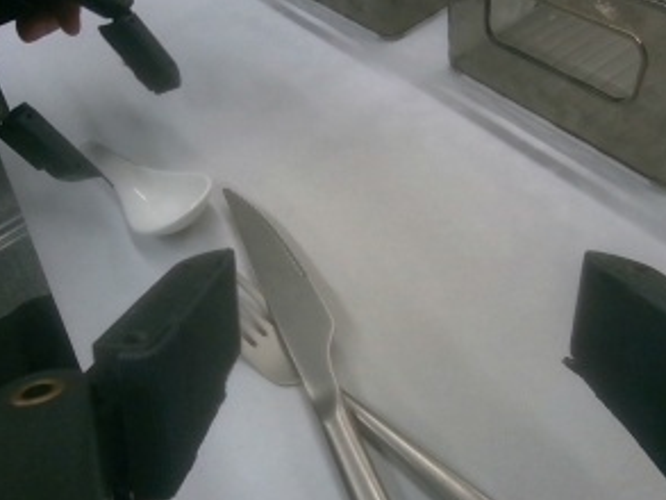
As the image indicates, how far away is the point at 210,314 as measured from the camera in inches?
3.29

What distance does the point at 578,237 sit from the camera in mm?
204

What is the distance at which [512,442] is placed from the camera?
0.16 metres

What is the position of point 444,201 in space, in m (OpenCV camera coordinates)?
(0.053, -0.023, 0.230)

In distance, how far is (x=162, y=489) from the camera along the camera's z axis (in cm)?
7.1

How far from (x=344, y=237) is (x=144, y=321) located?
160 millimetres

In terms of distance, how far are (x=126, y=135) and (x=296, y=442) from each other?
220mm

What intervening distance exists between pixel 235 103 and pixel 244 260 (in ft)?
0.40

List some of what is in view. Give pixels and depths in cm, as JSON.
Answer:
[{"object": "fork", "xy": [271, 353], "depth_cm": 19.8}, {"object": "knife", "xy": [296, 298], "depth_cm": 20.1}]

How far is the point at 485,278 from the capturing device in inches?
7.94

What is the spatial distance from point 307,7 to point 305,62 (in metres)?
0.07

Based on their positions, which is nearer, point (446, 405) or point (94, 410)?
point (94, 410)

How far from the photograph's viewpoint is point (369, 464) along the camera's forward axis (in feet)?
0.54

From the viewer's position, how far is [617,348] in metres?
0.08

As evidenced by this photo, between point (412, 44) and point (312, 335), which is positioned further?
point (412, 44)

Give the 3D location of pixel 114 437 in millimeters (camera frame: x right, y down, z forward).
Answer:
(-29, 25, 67)

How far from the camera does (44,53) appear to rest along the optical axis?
386 millimetres
